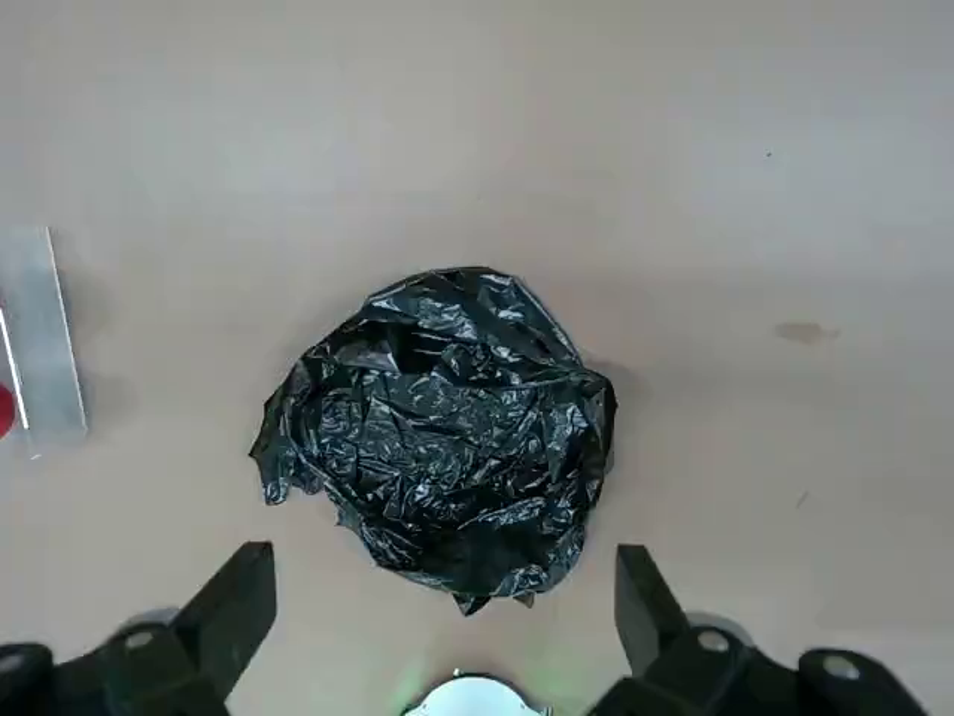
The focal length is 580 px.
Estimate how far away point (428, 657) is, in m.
0.73
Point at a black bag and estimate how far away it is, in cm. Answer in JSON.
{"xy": [449, 418], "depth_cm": 64.0}
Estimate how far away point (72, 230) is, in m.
0.60
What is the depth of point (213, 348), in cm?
63.4
